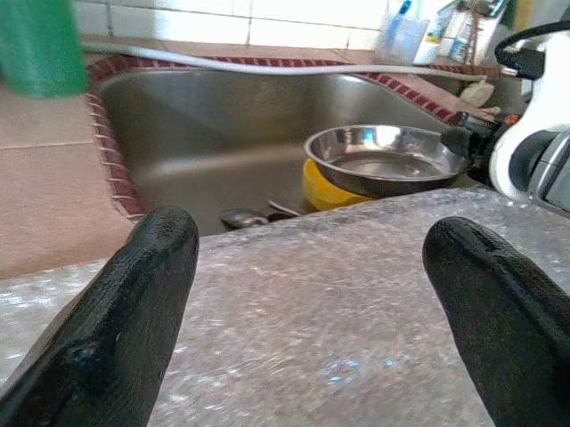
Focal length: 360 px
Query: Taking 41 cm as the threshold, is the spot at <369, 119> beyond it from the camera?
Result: Yes
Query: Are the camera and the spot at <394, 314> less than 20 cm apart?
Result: Yes
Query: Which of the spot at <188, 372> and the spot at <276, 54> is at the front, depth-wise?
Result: spot at <188, 372>
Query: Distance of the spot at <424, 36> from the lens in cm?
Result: 60.3
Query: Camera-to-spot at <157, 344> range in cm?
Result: 7.5
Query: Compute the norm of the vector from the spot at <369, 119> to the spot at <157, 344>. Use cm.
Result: 53.8
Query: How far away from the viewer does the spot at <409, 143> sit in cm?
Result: 38.7
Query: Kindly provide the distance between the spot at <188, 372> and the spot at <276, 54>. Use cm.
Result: 49.2
